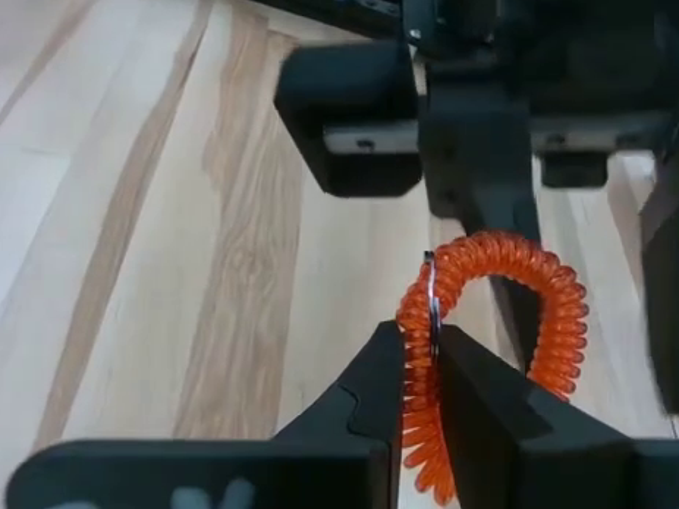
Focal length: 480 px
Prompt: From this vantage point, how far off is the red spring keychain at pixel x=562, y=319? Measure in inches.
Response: 4.1 in

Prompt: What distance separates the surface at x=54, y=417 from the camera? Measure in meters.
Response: 0.211 m

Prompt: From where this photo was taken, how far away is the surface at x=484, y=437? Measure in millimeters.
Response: 69 mm

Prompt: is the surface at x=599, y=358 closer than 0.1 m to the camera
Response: no

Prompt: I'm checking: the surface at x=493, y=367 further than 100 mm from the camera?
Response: no

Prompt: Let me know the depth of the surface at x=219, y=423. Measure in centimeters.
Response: 22.6 cm

